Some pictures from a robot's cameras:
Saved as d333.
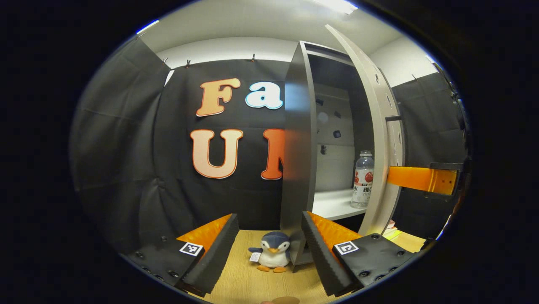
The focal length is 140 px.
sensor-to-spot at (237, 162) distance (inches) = 27.1
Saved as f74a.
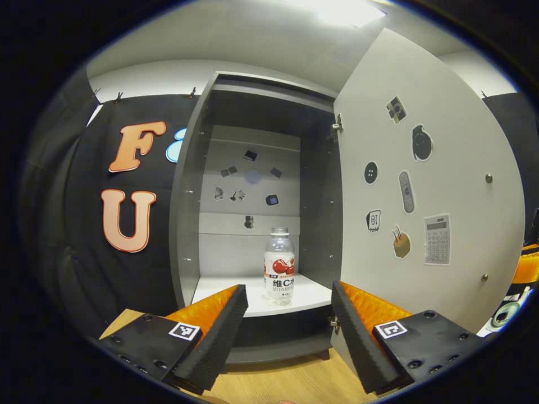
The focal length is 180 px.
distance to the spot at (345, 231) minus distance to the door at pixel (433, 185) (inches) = 7.8
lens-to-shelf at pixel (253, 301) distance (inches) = 14.1
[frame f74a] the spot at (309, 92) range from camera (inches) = 17.6
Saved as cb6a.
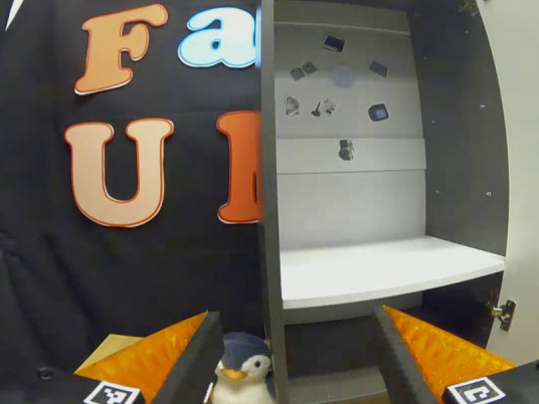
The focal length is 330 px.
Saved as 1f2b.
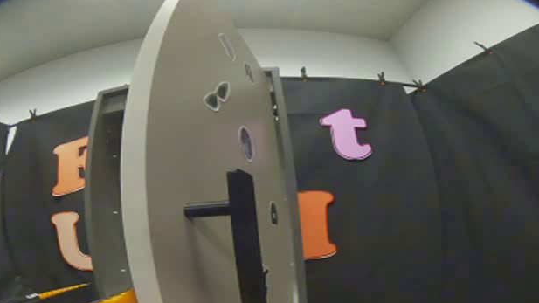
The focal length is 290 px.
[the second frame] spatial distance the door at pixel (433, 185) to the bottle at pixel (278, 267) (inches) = 13.2
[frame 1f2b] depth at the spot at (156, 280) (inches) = 3.7
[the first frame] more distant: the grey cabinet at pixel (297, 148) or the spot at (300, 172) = grey cabinet at pixel (297, 148)
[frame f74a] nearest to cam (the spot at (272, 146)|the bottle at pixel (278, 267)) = bottle at pixel (278, 267)
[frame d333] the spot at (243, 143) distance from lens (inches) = 27.2
